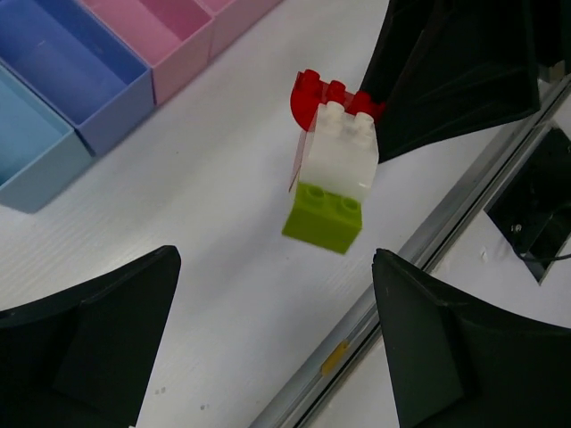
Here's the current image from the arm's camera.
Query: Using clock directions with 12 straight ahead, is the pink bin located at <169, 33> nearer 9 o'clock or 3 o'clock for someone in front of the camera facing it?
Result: 3 o'clock
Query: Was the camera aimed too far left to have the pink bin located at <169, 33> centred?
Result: no
